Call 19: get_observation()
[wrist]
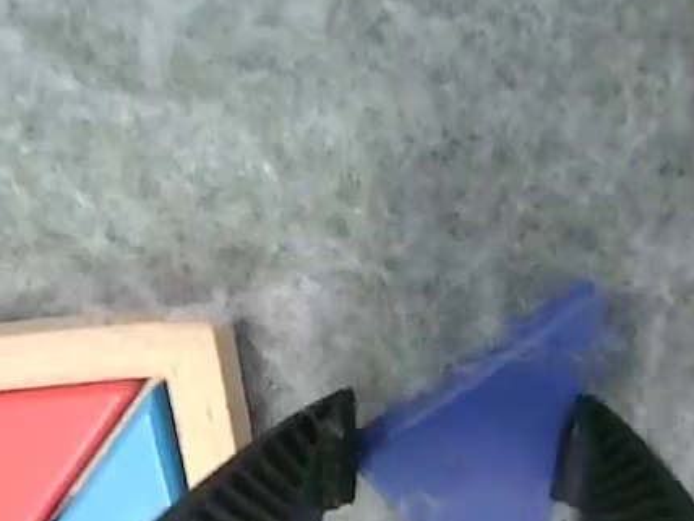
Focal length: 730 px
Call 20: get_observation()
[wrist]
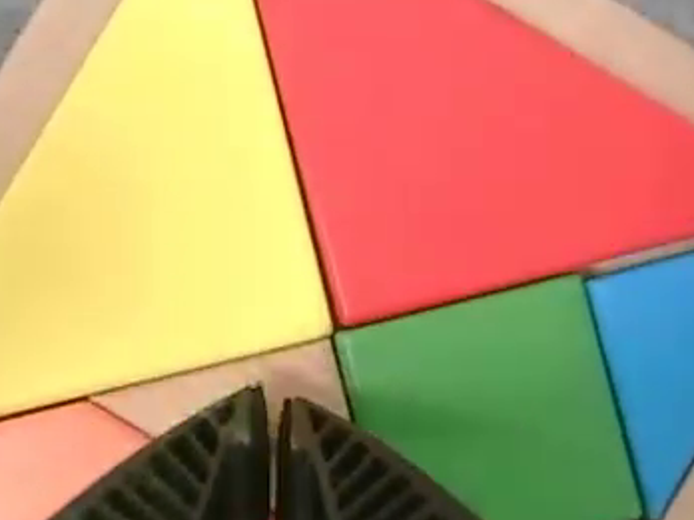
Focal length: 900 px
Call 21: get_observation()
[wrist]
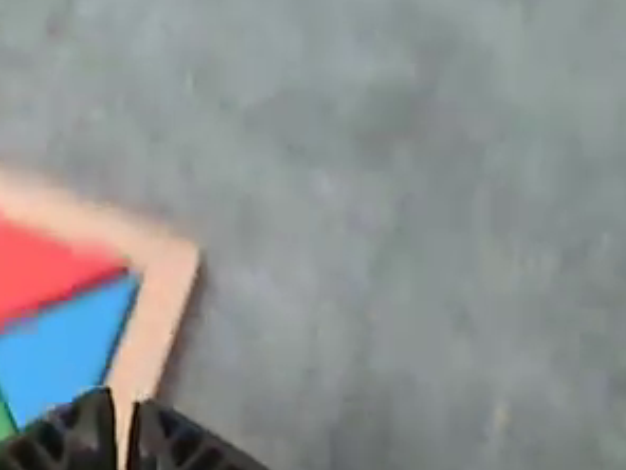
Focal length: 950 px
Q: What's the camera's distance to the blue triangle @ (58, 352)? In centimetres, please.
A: 18.4
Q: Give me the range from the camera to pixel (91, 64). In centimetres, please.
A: 22.4
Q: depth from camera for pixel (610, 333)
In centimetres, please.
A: 21.7
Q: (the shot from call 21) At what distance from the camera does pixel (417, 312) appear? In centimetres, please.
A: 21.2
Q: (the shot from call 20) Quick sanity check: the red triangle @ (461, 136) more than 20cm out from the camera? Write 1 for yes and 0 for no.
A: 0
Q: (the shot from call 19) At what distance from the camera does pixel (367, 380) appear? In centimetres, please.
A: 12.6
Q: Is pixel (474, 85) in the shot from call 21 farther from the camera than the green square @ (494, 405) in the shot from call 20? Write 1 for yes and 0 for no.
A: 1
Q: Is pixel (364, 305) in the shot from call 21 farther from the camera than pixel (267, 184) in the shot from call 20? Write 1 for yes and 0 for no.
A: 1
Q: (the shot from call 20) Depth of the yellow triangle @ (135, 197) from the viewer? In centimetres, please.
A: 12.7
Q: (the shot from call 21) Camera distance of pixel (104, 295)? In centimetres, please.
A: 19.1
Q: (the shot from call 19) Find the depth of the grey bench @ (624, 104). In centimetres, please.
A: 10.9
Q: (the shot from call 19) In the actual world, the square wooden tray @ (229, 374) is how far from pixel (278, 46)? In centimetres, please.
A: 5.3
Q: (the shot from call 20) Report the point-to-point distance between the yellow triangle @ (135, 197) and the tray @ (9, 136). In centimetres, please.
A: 2.0
